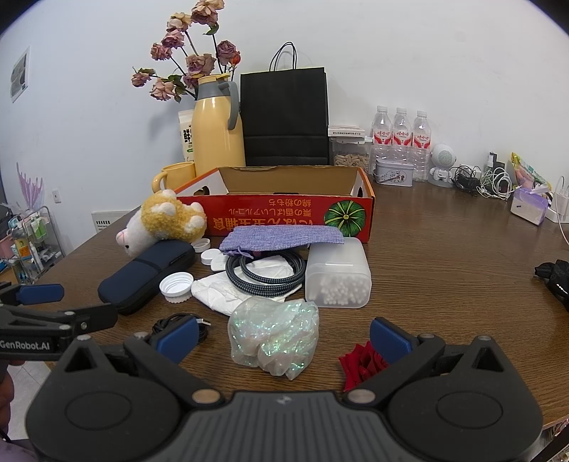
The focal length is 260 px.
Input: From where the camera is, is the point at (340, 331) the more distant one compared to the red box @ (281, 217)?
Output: No
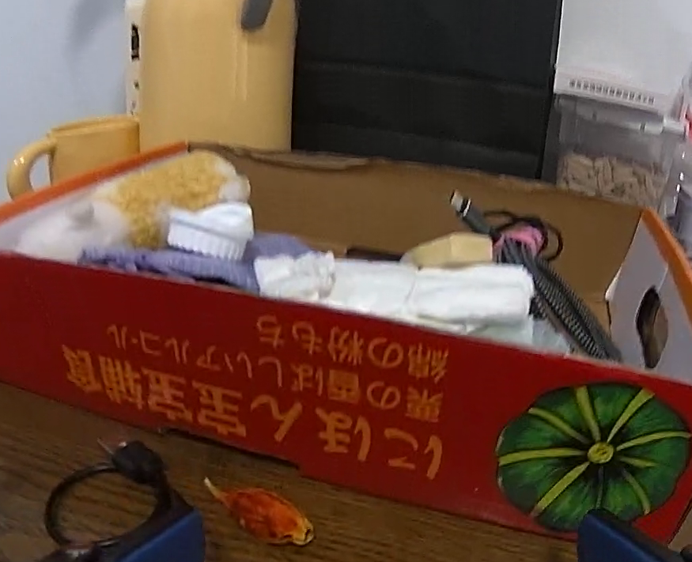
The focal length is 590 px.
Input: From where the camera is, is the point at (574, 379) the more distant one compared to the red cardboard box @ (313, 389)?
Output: No
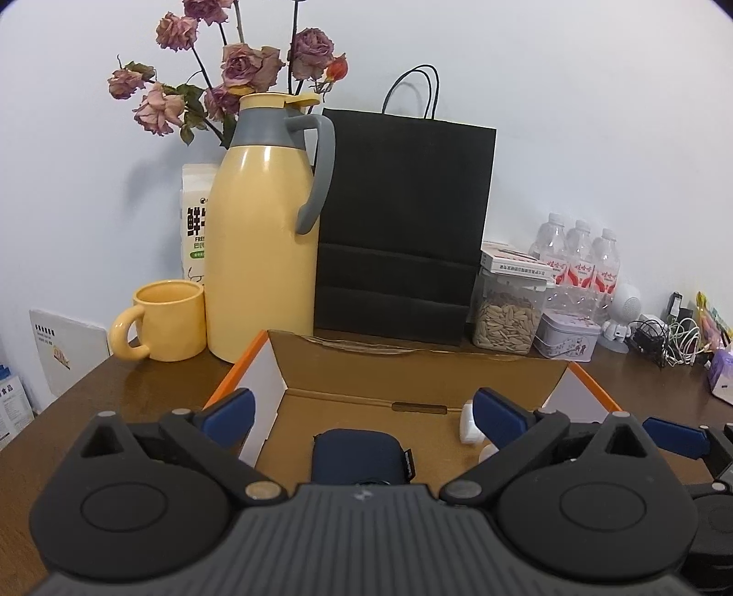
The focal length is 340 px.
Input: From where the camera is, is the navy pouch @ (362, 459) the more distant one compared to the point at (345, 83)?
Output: No
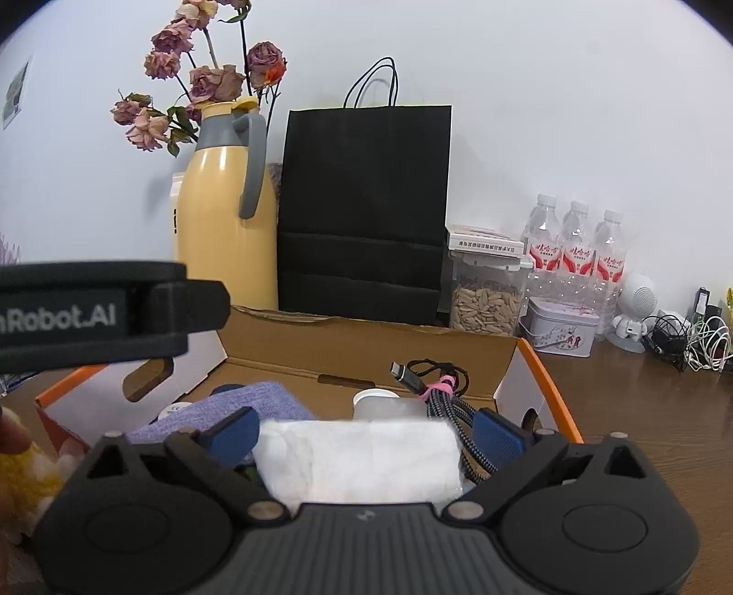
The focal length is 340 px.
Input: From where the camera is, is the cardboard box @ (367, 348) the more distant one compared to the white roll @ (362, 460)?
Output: Yes
